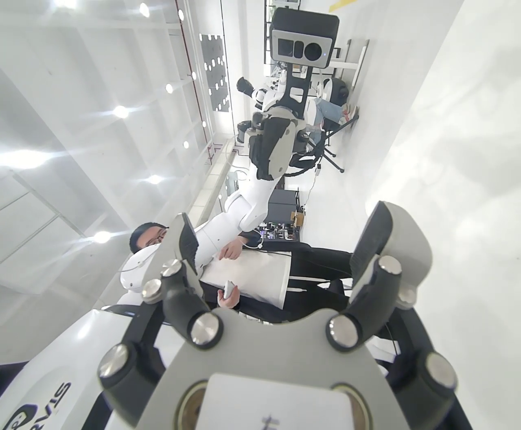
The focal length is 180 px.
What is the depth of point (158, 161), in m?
4.39
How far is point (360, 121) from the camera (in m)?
2.01
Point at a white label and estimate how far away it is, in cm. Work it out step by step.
Location: (236, 402)
Endpoints: (203, 401), (349, 401)
Span in pixels = 349 - 203 = 146 px
True span: about 3.5 cm
Depth = focal length * true span / span in pixels = 180 * 3.5 / 146 = 4.3 cm
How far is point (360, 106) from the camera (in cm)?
205.6
